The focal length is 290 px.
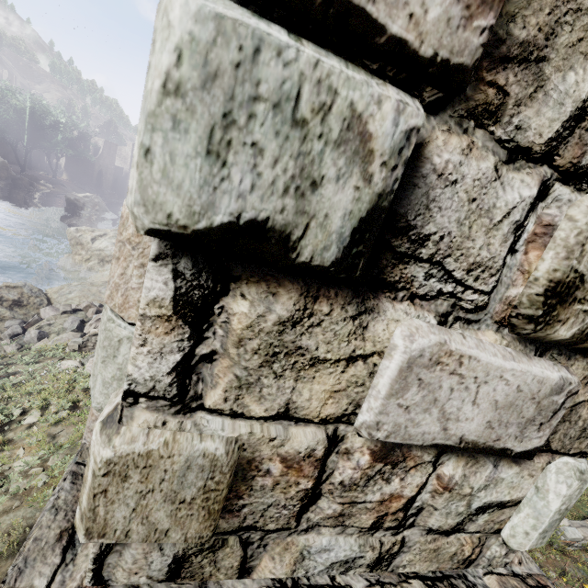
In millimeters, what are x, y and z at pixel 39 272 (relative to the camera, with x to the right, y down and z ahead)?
(-13305, -1131, 15398)

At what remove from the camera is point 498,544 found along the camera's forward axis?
1835 millimetres

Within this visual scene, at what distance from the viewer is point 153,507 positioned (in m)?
1.13

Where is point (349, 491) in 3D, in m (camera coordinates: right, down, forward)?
(0.26, 0.94, 1.39)

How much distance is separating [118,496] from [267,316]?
2.85 feet

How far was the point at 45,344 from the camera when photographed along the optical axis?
24.4 feet

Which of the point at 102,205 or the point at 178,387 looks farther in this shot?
the point at 102,205

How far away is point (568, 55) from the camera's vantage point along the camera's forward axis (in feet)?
3.04

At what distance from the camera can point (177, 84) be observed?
66 cm

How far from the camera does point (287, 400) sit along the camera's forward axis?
44.9 inches

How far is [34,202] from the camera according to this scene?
36969 mm

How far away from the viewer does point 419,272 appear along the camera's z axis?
42.3 inches

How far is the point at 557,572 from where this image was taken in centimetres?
387

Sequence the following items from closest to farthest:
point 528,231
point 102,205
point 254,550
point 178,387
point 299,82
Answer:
1. point 299,82
2. point 178,387
3. point 528,231
4. point 254,550
5. point 102,205

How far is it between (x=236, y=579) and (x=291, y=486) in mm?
613

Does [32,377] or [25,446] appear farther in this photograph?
[32,377]

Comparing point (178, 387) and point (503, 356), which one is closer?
point (178, 387)

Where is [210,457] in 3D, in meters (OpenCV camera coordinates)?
(-0.31, 0.61, 1.10)

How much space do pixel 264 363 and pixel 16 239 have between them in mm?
29947

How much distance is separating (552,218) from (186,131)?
1.31 meters

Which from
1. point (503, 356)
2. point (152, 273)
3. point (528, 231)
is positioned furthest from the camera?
point (503, 356)

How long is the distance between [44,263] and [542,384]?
2106 cm

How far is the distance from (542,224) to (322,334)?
935 mm
